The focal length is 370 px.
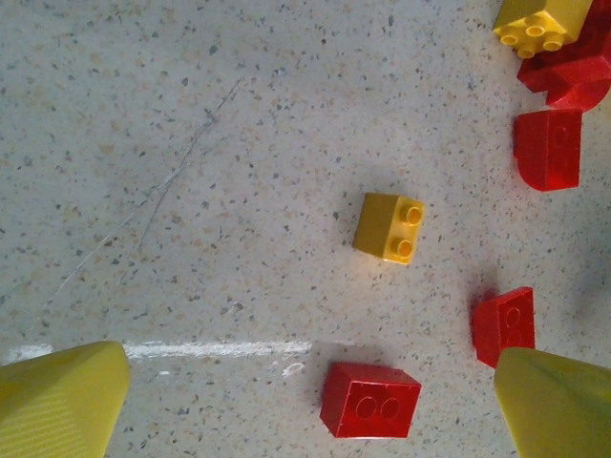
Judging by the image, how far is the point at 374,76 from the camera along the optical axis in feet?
0.633

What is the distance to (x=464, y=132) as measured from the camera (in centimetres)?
22.1

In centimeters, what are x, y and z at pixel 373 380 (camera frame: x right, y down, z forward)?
(3.6, 7.9, 19.3)

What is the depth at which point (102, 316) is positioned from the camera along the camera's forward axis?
15.9cm

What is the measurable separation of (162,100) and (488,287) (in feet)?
0.737

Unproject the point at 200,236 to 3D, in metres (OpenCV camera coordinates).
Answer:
(-0.048, 0.004, 0.170)

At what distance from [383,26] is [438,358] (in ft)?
0.656

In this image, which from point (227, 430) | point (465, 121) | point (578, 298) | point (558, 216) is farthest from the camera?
point (578, 298)

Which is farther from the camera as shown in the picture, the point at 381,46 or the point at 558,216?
the point at 558,216

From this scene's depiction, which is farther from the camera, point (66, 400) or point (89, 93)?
point (89, 93)

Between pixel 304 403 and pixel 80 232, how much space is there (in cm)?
14.2

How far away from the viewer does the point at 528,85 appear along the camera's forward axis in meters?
0.233

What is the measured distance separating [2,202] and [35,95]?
43 mm

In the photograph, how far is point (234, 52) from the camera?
165mm

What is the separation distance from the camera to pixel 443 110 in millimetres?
213

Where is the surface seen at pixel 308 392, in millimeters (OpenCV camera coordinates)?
(2, 91, 204)

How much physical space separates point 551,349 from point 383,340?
161 millimetres

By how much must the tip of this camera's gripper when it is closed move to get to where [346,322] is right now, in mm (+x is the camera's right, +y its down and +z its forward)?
(21, 18, 114)

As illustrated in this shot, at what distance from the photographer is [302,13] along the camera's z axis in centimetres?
17.4

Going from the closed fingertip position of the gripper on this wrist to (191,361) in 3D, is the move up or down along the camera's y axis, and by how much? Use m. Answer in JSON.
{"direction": "down", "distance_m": 0.029}

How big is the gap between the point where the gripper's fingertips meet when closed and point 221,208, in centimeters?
9.9

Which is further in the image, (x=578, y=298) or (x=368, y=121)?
(x=578, y=298)

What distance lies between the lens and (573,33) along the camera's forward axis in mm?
200

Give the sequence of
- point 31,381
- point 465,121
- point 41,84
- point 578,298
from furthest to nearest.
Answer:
point 578,298, point 465,121, point 41,84, point 31,381

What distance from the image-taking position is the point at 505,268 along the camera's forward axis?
0.251 meters

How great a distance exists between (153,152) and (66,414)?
111 millimetres

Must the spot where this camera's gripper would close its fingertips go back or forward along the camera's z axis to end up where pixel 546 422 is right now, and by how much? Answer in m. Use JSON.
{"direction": "back", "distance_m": 0.019}
